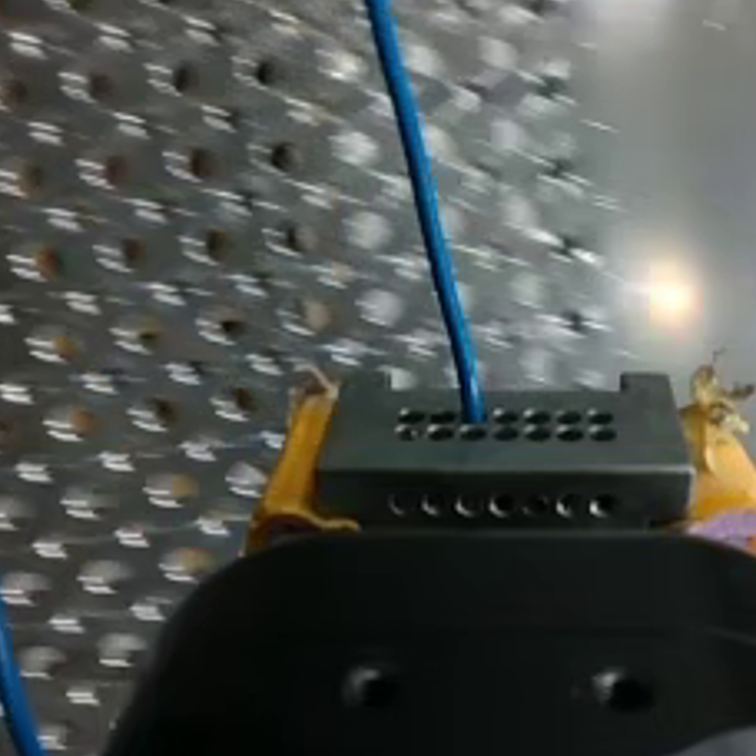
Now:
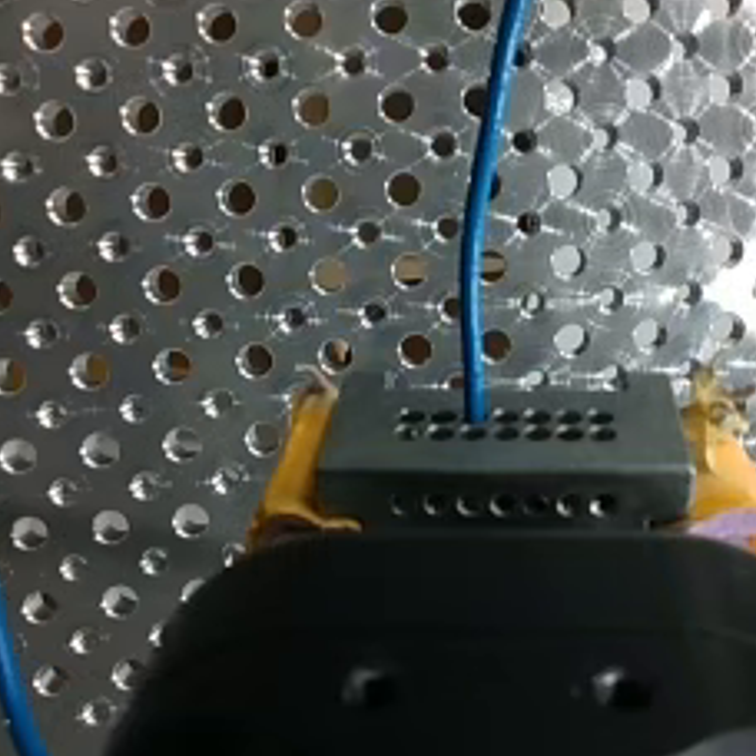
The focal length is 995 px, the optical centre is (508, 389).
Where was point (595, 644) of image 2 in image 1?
on the gripper
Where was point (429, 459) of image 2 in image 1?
on the gripper
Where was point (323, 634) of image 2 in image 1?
on the gripper
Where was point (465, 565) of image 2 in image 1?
on the gripper
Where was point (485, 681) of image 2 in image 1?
on the gripper
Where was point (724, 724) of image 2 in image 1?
on the gripper
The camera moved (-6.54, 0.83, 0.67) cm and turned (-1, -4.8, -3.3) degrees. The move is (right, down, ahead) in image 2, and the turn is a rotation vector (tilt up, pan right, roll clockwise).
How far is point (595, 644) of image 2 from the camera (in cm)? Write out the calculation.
In image 1: it moves with the camera, so can't triangulate
Depth ≈ 7.8 cm
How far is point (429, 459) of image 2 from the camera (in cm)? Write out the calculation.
In image 1: it moves with the camera, so can't triangulate
Depth ≈ 11.0 cm
